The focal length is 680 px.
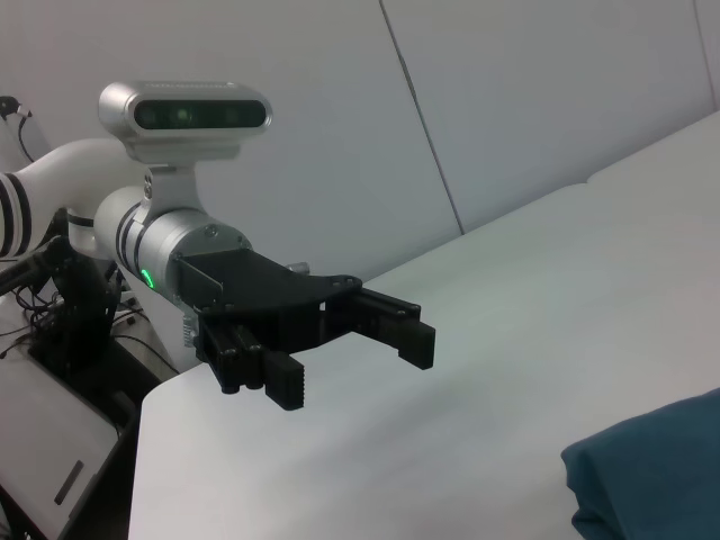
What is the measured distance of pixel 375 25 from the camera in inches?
31.18

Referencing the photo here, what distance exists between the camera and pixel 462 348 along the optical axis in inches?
23.88

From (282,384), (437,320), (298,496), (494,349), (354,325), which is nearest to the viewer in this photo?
(282,384)

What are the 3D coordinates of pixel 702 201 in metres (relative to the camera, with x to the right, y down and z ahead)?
(0.332, -0.070, 0.680)

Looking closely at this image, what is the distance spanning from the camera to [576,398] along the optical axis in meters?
0.476

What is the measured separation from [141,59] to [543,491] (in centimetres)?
60.0

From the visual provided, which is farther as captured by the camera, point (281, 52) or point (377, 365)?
point (281, 52)

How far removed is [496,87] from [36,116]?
0.528 metres

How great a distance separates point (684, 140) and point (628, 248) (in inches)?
11.28

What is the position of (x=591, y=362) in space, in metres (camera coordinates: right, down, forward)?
(0.166, 0.067, 0.507)

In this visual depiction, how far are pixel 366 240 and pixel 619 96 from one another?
37.6 centimetres

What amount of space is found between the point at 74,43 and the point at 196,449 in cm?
43.8

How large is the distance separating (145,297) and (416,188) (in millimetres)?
361

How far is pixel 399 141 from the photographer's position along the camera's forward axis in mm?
842

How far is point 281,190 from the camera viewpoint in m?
0.826

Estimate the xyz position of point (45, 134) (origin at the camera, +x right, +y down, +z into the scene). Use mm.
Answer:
(-343, -148, 735)

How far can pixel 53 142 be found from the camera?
2.421 feet

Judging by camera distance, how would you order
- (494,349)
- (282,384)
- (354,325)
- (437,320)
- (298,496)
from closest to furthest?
1. (282,384)
2. (354,325)
3. (298,496)
4. (494,349)
5. (437,320)

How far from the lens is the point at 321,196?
33.06 inches

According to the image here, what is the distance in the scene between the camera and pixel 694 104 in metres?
0.916

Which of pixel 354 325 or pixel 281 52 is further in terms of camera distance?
pixel 281 52

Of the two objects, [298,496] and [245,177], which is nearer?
[298,496]

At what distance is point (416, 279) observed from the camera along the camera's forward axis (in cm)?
79.9
